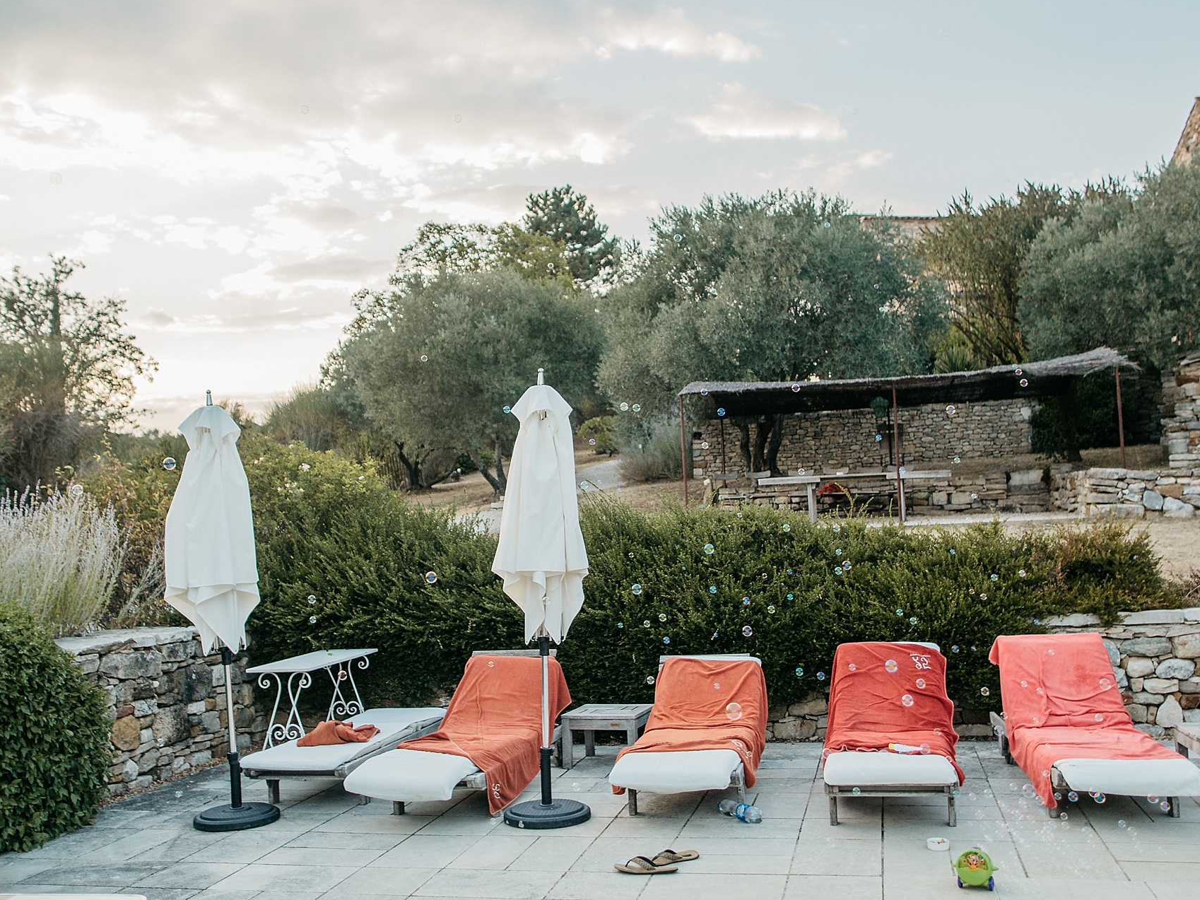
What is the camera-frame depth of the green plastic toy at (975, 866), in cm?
375.2
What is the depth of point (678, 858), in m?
4.305
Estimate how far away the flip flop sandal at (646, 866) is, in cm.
419.9
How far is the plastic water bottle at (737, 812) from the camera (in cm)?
489.8
